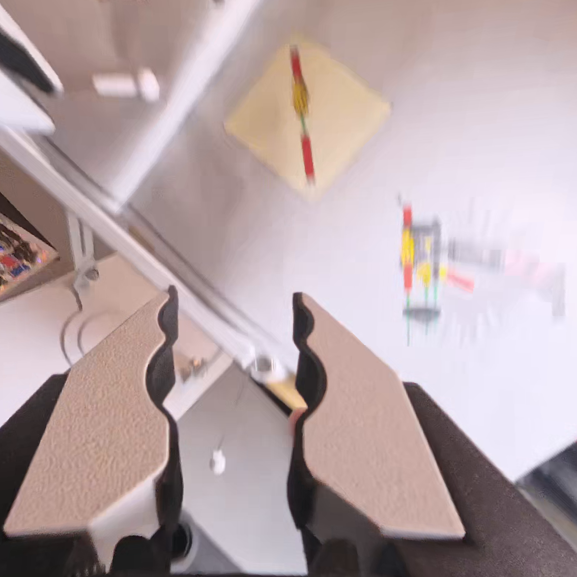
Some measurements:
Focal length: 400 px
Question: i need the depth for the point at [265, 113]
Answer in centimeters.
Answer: 19.0

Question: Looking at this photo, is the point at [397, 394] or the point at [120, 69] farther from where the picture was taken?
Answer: point at [120, 69]

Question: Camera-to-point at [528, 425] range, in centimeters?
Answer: 20.1

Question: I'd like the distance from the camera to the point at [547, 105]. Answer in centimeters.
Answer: 18.3

